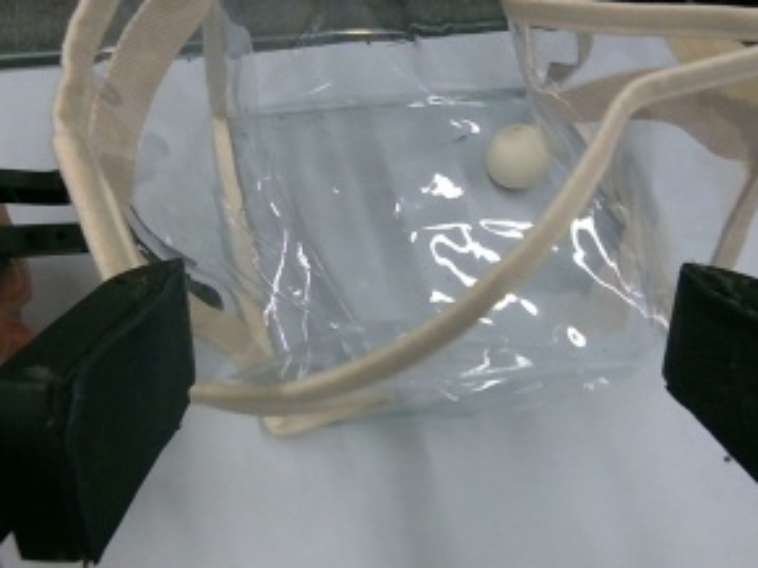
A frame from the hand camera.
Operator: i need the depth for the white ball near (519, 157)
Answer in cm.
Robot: The camera is 37.4 centimetres from the white ball near (519, 157).
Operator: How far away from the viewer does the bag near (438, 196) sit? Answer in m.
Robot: 0.359 metres or so.
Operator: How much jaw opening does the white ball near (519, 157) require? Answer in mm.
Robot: I'd estimate 42 millimetres.
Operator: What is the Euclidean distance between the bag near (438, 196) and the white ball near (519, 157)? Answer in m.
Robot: My estimate is 0.063 metres.
